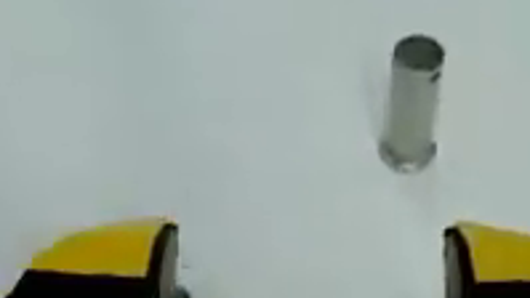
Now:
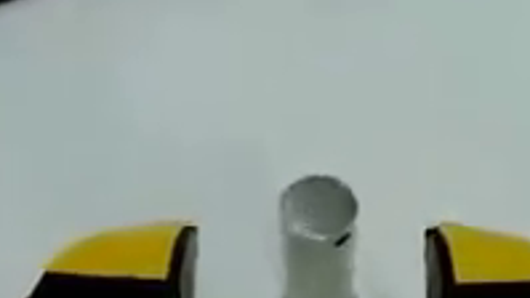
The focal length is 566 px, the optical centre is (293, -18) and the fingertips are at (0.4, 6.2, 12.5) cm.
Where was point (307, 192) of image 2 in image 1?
[406, 47]
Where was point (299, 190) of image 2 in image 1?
[400, 48]
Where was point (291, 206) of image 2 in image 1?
[395, 58]
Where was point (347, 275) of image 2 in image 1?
[432, 118]
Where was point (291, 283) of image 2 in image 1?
[390, 120]
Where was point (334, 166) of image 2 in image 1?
[423, 30]
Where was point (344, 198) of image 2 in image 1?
[434, 48]
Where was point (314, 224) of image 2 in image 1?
[414, 63]
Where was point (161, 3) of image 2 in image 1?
out of view
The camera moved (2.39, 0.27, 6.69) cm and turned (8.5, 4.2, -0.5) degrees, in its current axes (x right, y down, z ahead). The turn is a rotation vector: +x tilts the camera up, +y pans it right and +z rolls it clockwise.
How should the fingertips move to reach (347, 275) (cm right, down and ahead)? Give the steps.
Match in image 1: (432, 118)
Lens distortion: too large to triangulate
Depth by eye ≈ 14.0 cm
Right of the camera ≈ 1.5 cm
Down from the camera ≈ 8.1 cm
Offset = (right, down, depth) - fingertips = (1.5, 8.1, 14.0) - (0.4, 6.2, 12.5) = (1.1, 1.9, 1.5) cm
Between the fingers? no
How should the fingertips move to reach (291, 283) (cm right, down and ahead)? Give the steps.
Match in image 1: (390, 120)
Lens distortion: too large to triangulate
Depth by eye ≈ 14.1 cm
Right of the camera ≈ 0.0 cm
Down from the camera ≈ 8.4 cm
Offset = (right, down, depth) - fingertips = (0.0, 8.4, 14.1) - (0.4, 6.2, 12.5) = (-0.4, 2.2, 1.6) cm
Between the fingers? no
